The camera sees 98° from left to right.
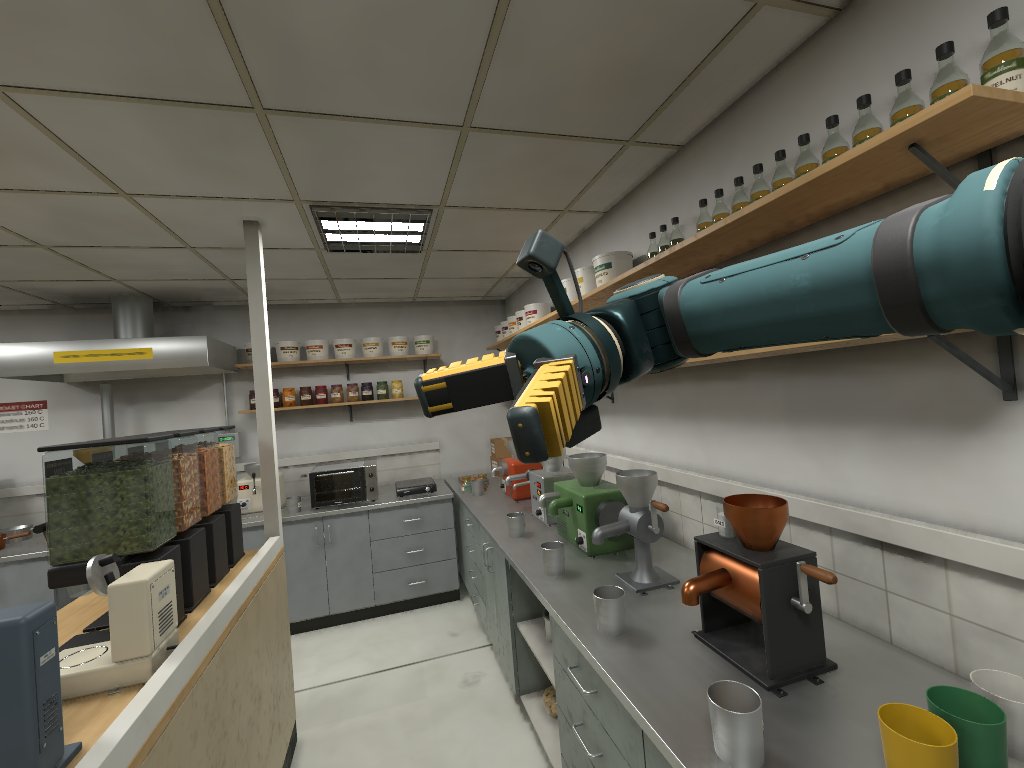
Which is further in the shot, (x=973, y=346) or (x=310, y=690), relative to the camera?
(x=310, y=690)

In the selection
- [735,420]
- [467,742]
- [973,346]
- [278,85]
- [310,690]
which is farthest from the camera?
[310,690]

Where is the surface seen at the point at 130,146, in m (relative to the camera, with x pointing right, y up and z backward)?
(-1.194, 0.743, -1.405)

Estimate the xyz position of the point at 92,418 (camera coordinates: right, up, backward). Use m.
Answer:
(-3.012, -0.248, -3.222)

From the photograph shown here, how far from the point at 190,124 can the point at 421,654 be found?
272.6 cm

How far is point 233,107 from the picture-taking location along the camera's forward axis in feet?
4.140

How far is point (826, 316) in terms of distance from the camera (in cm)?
23.4

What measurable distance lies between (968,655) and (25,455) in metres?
4.839

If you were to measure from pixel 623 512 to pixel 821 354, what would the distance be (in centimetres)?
78.3

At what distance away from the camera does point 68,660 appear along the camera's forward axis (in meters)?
1.058

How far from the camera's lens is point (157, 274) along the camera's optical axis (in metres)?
2.636

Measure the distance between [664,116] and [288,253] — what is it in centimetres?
199.9

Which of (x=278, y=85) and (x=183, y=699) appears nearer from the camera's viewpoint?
(x=183, y=699)

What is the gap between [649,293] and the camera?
1.149ft

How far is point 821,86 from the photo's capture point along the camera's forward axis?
115.7cm

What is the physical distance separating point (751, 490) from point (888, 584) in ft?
1.325

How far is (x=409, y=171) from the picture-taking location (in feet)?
5.567

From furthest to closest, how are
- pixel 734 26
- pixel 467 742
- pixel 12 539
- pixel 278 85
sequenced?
pixel 12 539, pixel 467 742, pixel 278 85, pixel 734 26

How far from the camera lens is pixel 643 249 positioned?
1.966 metres

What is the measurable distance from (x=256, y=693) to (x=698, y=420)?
5.968 ft

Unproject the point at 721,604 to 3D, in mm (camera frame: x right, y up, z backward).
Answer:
(556, -585, -1191)

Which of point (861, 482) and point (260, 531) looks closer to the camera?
point (861, 482)

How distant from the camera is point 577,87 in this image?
130.1 centimetres
